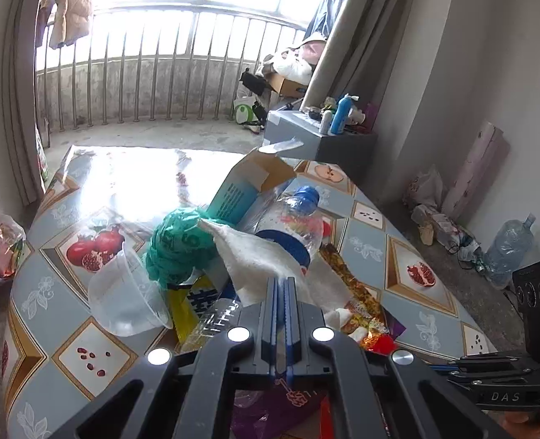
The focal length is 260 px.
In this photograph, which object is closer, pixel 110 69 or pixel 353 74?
pixel 353 74

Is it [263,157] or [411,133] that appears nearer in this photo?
[263,157]

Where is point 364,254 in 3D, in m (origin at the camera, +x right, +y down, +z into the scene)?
(0.141, 0.052, 0.359)

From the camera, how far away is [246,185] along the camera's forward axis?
0.198 meters

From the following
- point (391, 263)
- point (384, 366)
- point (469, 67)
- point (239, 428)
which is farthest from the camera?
point (469, 67)

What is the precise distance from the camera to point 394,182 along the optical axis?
1451 mm

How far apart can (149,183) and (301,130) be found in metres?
0.840

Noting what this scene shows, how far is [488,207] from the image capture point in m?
1.254

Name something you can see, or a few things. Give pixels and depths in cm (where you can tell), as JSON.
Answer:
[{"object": "grey cabinet", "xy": [322, 142], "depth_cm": 103.6}, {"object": "white glove", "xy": [258, 256], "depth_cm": 13.8}, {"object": "blue carton", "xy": [239, 191], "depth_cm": 20.3}, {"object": "clear cup", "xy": [123, 303]}, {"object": "balcony railing", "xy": [156, 84], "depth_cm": 179.5}, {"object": "fruit-patterned table", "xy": [90, 353], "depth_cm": 16.7}]

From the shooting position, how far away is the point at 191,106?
205.7 centimetres

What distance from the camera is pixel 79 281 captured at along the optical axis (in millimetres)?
221

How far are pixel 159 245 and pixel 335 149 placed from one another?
3.506ft

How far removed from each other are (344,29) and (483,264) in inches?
62.83

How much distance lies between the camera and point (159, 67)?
1.708m

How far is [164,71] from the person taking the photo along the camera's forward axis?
175.7 cm

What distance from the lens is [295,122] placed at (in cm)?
111.9

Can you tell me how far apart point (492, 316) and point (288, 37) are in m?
2.616

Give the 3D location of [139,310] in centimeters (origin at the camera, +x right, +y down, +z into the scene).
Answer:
(-10.5, 7.2, 17.5)
